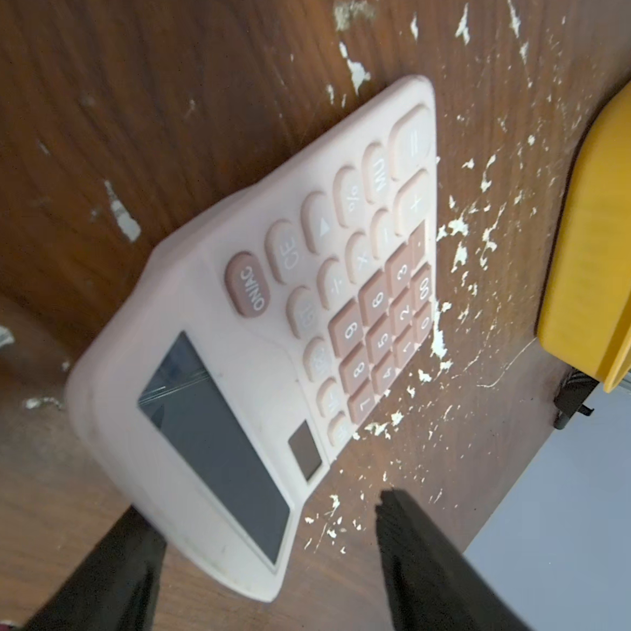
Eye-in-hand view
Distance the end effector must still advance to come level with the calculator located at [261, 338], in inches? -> The along-axis distance from the fingertips to the calculator located at [261, 338] works out to 0.9 inches.
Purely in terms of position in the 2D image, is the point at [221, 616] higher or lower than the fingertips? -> In the 2D image, the point at [221, 616] appears lower than the fingertips.
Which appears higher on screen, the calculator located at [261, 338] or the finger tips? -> The calculator located at [261, 338] is higher in the shot.
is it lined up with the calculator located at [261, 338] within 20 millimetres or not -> no
